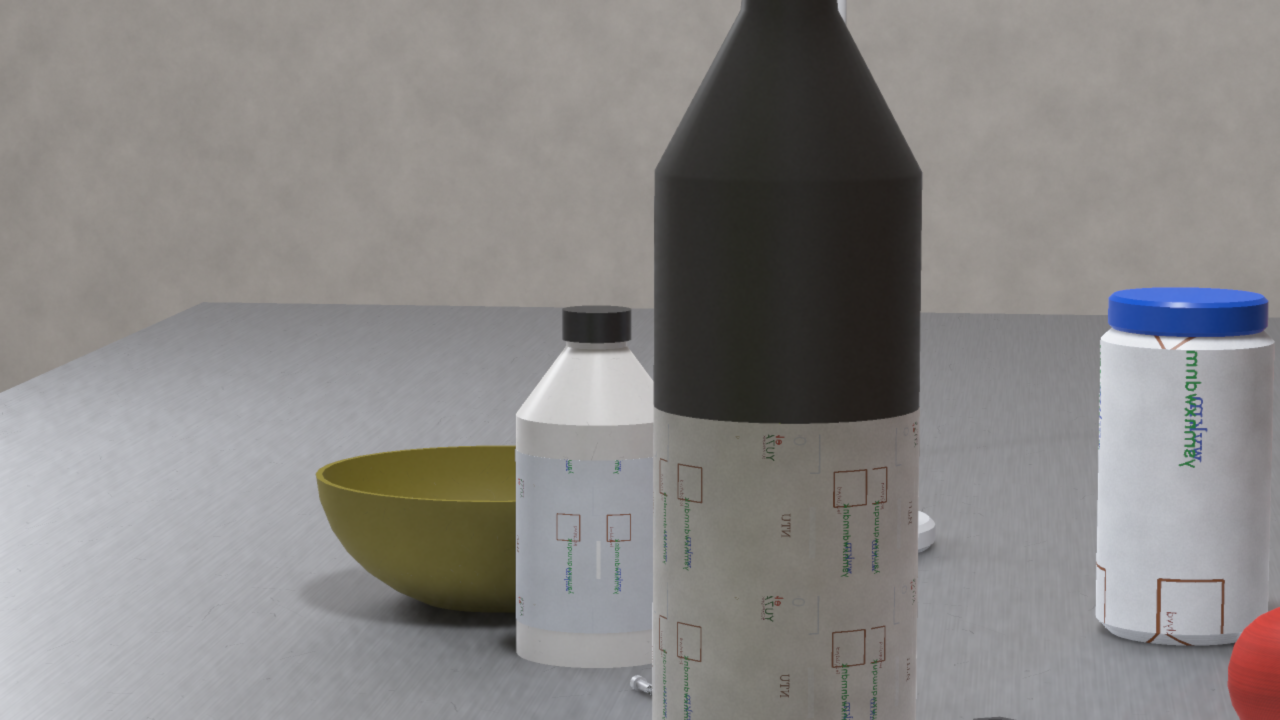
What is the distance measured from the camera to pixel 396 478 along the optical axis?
1692 millimetres

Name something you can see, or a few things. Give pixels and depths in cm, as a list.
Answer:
- jar (1184, 465): 151.5 cm

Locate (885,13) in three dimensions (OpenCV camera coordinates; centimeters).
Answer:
(27.6, -39.0, 392.1)

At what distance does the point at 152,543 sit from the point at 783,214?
2.459 feet

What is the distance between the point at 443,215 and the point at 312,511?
2274 millimetres

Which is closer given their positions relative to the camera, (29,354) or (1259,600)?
(1259,600)

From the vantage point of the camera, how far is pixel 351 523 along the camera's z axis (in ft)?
5.190

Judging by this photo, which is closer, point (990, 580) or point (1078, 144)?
point (990, 580)

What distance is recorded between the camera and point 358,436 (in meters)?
2.155

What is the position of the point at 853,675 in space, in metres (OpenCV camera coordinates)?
(0.069, 0.102, 1.126)

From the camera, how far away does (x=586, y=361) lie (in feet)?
4.866

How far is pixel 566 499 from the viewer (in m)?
1.474

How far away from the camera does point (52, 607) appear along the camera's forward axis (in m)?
1.610

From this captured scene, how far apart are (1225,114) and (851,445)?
2.762 metres

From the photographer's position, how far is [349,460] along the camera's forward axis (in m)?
1.667

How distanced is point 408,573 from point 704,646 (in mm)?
465

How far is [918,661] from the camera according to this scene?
58.88 inches

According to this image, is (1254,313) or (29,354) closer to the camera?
(1254,313)
